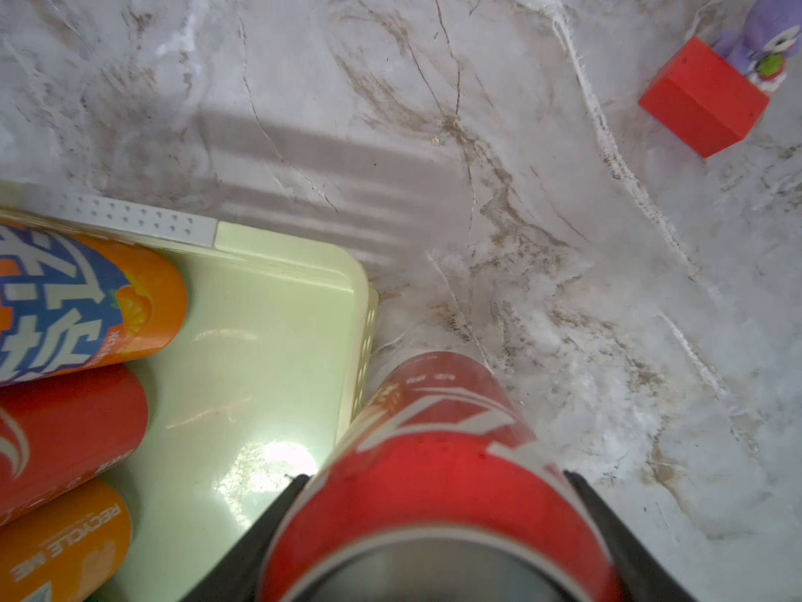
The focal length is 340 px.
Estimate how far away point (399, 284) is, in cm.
22.1
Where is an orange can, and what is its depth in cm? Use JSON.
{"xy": [73, 302], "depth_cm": 14.1}
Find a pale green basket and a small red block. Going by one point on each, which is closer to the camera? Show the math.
Pale green basket: at (254, 383), depth ≈ 21.6 cm
Small red block: at (702, 99), depth ≈ 19.6 cm
Compare the depths: 19.6 < 21.6
Answer: small red block
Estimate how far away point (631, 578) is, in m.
0.065
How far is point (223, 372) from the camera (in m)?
0.216
